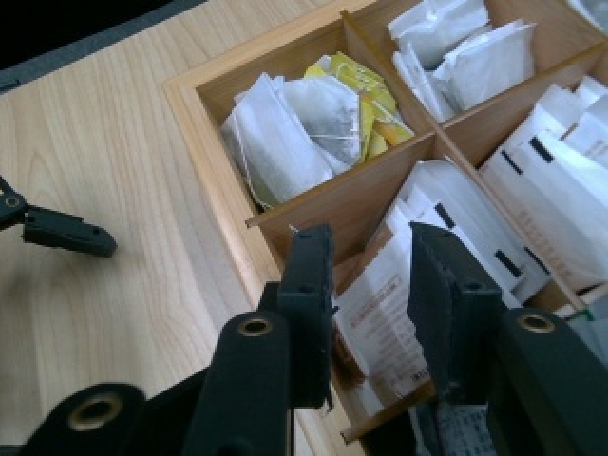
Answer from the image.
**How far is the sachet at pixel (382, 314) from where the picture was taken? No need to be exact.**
0.15 m.

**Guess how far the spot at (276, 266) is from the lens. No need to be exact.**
0.13 m.

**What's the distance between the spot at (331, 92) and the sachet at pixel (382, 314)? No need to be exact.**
0.09 m.

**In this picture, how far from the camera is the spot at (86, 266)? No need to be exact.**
0.23 m.

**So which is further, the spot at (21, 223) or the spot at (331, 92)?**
The spot at (21, 223).

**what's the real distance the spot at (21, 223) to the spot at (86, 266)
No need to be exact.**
0.04 m.

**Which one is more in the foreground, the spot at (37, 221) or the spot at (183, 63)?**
The spot at (37, 221).

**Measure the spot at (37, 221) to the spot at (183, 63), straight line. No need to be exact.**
0.14 m.

